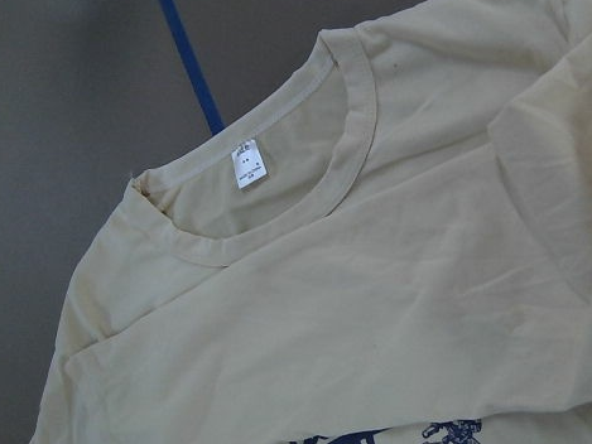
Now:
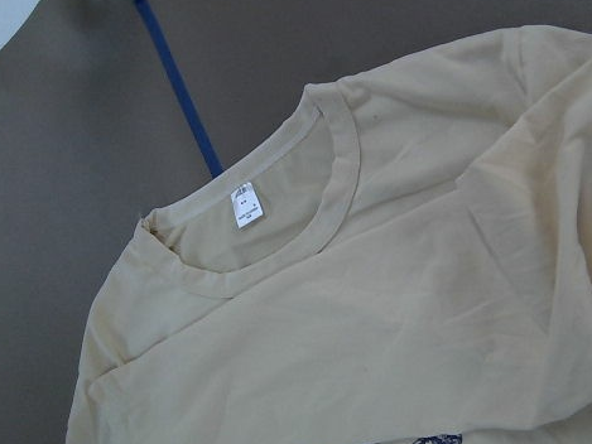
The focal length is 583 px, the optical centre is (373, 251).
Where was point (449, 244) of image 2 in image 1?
[474, 205]
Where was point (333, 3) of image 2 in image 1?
out of view
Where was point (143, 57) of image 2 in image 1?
[143, 6]
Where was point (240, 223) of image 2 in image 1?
[241, 184]
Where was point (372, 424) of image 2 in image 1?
[380, 407]
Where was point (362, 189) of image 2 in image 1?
[378, 146]
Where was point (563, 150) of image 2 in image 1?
out of view
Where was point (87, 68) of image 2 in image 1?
[83, 19]
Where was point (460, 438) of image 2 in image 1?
[479, 424]
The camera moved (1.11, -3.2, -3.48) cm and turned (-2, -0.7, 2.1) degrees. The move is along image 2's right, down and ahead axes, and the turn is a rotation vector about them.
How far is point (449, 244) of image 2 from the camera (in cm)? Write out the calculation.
Same point in image 1: (474, 205)
Lens distortion: small
Without the rotation = (474, 205) rotated by (2, 0.7, -2.1) degrees = (480, 181)
Shift in y = 181 - 244 = -63 px
Pixels from centre = 181 - 251 = -70 px
Depth = (focal length * move down - pixels from centre * move ahead) / shift = (583 * (-3.2) - (-70) * (-3.48)) / (-63) = (-1865.6 - 243.6) / (-63) = -2109.2 / (-63) = 33.5 cm
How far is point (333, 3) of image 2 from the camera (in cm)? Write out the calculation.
Same point in image 1: out of view, so can't triangulate
Depth ~ 35.7 cm
